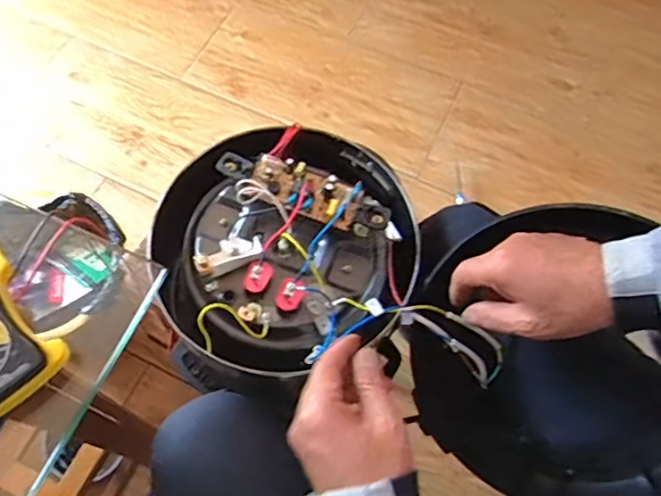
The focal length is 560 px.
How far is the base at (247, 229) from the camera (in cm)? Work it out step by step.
Opposite edges: (147, 250), (420, 250)
Real size ~ 27.6 cm
Size in the image = 420 - 147 = 273 px
Depth = focal length * real size / size in the image = 560 * 27.6 / 273 = 56.6 cm
